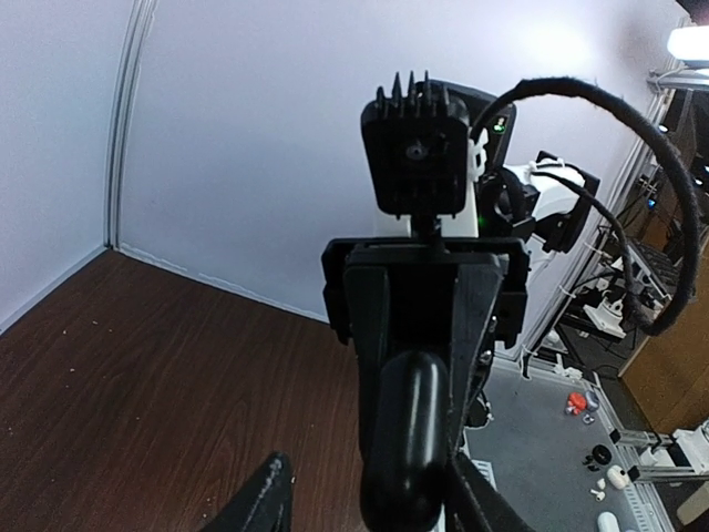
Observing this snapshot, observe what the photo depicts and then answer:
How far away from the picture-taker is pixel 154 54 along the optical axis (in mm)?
569

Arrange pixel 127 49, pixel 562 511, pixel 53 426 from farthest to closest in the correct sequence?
pixel 127 49, pixel 562 511, pixel 53 426

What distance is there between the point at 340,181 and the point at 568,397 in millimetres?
699

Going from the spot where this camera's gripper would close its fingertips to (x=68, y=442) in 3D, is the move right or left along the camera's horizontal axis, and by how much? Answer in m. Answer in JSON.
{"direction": "left", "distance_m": 0.371}

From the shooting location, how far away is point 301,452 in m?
0.469

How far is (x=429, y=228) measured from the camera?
0.168 m

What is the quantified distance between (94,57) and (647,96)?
41.77 inches

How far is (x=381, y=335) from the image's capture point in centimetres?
14.1

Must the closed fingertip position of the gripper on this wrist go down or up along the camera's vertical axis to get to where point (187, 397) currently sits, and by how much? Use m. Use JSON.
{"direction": "down", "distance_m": 0.120}

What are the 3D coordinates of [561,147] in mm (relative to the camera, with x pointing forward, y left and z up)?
(618, -376, 247)

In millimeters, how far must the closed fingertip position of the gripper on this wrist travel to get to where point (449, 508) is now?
24

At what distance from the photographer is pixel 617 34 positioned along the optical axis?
50.1 cm

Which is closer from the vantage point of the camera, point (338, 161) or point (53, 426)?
point (53, 426)

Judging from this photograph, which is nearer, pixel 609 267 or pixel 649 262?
pixel 649 262

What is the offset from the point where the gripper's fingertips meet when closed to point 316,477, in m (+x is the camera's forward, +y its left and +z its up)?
(0.350, 0.065, -0.211)

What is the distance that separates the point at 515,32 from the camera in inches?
20.89

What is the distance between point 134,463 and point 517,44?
86.8 centimetres

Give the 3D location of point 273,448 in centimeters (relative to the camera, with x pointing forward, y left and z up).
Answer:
(45.9, 12.3, -23.1)

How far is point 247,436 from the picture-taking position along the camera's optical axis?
0.461 meters

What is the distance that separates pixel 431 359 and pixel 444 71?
0.611 m

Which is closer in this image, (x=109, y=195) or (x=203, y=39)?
(x=203, y=39)

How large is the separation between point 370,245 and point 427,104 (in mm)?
88

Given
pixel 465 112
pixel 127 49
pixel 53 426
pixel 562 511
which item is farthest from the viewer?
pixel 127 49

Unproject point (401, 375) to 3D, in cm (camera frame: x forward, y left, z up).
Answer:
(11.2, -1.2, -3.0)

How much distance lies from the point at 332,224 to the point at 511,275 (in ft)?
1.846

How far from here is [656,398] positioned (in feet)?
6.674

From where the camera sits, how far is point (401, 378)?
0.112 meters
